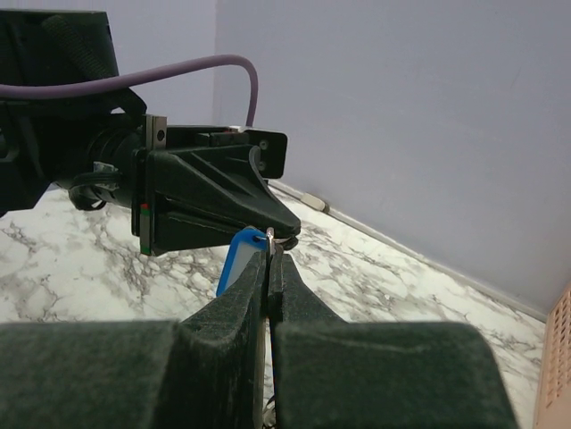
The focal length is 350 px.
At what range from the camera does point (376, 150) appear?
2.219 feet

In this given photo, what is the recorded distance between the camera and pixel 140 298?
1.490 feet

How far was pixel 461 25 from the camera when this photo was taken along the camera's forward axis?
527mm

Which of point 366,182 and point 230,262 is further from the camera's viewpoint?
point 366,182

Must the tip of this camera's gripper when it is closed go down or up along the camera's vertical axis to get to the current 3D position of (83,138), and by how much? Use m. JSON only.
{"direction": "up", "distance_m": 0.071}

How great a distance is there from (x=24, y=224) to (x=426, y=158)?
0.679m

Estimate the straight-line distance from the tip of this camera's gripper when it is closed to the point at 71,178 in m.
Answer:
0.177

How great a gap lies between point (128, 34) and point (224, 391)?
80.5cm

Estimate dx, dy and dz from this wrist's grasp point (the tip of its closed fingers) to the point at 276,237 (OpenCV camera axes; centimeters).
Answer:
(0.2, -0.8, 1.7)

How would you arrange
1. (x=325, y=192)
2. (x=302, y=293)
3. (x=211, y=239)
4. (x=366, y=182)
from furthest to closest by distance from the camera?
(x=325, y=192) > (x=366, y=182) > (x=211, y=239) > (x=302, y=293)

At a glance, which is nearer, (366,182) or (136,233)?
(136,233)

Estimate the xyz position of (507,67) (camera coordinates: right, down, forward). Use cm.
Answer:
(32.1, -21.6, 50.7)

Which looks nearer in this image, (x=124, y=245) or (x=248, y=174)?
(x=248, y=174)

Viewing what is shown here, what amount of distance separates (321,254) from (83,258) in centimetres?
37.1

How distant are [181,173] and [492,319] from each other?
53.8 cm

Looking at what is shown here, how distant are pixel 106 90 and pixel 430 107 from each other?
52.8 centimetres

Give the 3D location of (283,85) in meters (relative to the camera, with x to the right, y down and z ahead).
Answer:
(-0.009, -0.287, 0.770)

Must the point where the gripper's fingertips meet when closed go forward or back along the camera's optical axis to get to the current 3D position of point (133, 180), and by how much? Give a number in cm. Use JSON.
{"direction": "forward", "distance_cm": 4.2}

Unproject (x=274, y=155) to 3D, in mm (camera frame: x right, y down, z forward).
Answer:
(-11, -52, 305)

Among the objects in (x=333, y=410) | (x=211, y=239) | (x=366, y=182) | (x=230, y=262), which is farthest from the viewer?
(x=366, y=182)

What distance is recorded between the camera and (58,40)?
20.3cm

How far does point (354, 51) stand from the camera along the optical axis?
2.120ft

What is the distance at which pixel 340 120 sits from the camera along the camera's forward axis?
2.319 feet

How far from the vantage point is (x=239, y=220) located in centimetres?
17.2

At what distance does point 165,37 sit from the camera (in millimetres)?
753

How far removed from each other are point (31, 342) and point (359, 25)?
70.9 centimetres

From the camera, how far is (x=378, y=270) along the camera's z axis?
0.596 meters
